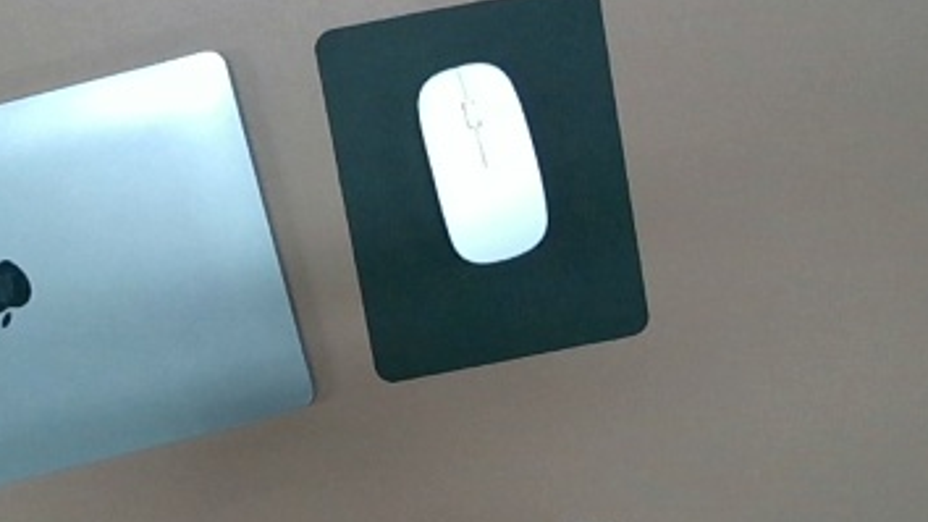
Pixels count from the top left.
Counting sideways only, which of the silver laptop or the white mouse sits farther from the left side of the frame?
the white mouse
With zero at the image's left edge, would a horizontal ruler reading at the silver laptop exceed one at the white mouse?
no
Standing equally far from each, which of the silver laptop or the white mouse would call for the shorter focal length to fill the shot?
the silver laptop
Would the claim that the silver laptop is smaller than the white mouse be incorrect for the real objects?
yes
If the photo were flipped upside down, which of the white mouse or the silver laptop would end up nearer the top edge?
the silver laptop
